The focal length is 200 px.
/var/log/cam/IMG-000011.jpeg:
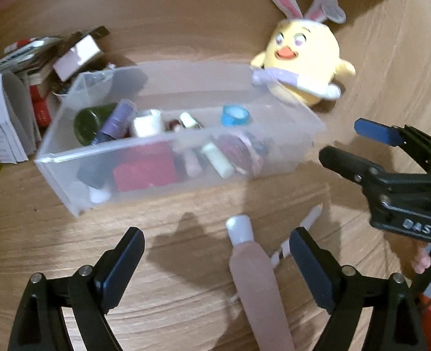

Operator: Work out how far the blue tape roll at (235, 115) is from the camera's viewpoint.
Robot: 10.5 in
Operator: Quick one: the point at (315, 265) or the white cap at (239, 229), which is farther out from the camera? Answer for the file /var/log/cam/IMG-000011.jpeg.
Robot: the white cap at (239, 229)
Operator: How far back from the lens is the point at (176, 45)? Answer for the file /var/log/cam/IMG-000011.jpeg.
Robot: 12.0 in
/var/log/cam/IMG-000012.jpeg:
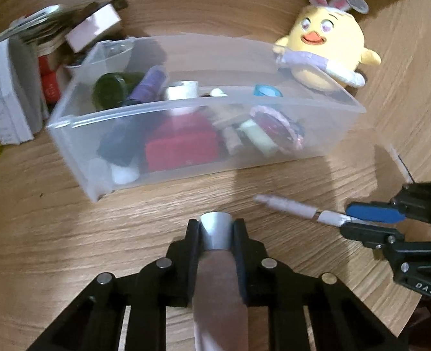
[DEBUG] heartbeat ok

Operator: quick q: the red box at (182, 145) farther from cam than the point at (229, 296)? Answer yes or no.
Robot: yes
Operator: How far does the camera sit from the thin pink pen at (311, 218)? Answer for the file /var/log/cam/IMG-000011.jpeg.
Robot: 7.5 in
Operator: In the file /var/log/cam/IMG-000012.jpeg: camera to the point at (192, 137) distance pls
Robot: 4.8 in
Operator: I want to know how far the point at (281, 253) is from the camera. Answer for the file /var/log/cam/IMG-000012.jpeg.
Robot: 5.2 in
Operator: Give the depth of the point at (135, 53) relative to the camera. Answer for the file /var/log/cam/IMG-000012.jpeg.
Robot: 7.3 in
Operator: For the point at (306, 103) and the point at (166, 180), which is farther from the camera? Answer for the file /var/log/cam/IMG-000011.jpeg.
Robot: the point at (306, 103)
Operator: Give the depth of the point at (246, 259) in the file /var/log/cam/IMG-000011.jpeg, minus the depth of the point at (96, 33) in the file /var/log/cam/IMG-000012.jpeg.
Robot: -1.3 in
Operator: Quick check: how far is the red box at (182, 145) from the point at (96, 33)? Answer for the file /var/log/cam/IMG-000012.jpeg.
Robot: 8.3 in
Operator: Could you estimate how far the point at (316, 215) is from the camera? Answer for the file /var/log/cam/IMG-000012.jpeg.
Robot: 6.1 in
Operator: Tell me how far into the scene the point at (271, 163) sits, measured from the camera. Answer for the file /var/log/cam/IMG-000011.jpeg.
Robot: 8.0 in
